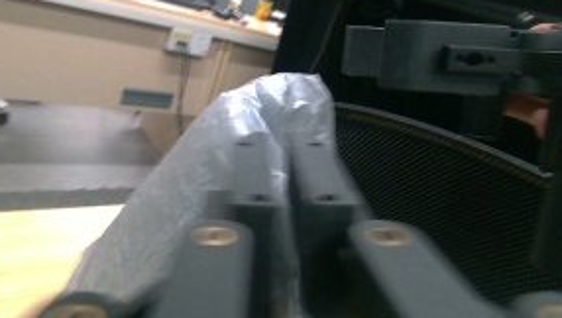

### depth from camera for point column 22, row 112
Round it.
~1.9 m.

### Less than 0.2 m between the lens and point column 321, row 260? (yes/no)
Yes.

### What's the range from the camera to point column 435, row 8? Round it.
~1.4 m.

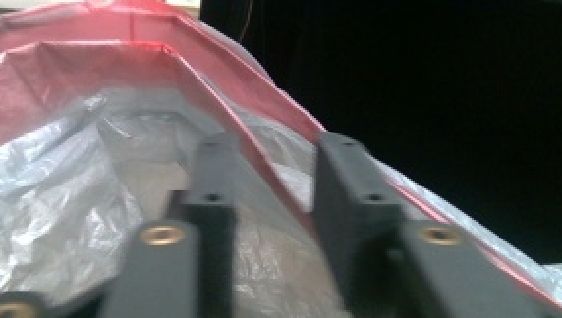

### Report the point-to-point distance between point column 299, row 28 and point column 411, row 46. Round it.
~0.4 m.

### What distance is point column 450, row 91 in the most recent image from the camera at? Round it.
~1.2 m.

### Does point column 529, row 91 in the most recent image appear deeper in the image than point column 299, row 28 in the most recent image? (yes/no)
No.

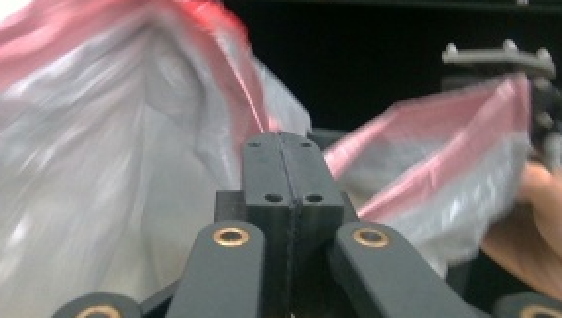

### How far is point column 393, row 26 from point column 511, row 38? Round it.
~0.3 m.

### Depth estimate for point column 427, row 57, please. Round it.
~1.1 m.

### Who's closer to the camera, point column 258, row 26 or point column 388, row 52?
Point column 388, row 52.

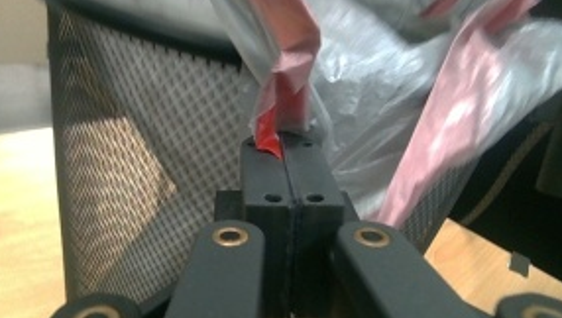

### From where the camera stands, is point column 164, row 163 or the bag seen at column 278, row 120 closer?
The bag seen at column 278, row 120.

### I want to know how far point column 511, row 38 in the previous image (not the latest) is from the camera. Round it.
~1.0 m.

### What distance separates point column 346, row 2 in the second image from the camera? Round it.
~1.3 m.

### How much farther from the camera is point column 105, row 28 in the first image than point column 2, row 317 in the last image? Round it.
1.1 m.

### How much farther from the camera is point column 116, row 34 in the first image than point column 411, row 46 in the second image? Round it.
0.2 m.

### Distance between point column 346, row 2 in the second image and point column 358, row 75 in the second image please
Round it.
~0.2 m.

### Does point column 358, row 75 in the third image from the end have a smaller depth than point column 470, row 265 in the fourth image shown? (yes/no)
No.

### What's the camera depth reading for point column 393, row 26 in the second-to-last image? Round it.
~1.2 m.

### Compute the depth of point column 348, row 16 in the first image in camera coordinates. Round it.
~1.6 m.

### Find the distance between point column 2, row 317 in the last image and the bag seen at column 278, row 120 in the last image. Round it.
~0.3 m.

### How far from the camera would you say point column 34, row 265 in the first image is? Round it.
~0.4 m.

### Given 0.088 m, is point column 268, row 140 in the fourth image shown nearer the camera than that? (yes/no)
No.

